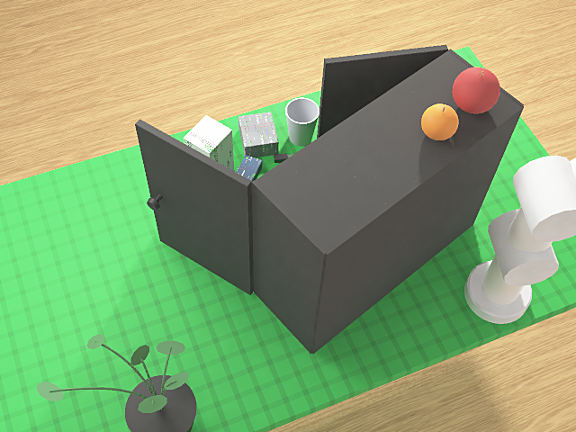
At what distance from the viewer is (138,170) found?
1.763m

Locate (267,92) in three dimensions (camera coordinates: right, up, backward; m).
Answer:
(-0.077, 0.471, -2.937)

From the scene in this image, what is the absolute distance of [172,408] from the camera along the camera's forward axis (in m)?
1.350

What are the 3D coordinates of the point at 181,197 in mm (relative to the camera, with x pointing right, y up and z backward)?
(-199, 34, -1440)

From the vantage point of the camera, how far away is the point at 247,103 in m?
2.905

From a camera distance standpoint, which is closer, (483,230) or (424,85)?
(424,85)

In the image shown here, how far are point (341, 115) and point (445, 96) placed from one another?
245 millimetres

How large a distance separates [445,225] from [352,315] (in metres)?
0.260

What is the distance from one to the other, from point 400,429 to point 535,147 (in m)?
0.925

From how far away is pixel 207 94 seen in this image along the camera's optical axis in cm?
292.4

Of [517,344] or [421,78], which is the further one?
[517,344]

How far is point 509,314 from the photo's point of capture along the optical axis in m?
1.553

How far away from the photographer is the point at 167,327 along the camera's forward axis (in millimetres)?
1555

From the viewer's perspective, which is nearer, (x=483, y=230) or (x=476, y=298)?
(x=476, y=298)

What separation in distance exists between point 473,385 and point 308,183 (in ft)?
4.281

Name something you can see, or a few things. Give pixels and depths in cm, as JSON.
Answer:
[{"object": "cup", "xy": [301, 114], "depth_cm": 180.5}, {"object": "box", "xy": [258, 135], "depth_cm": 177.0}]

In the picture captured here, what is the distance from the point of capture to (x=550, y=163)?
1.293 meters

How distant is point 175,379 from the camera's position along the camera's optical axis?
1.272 m
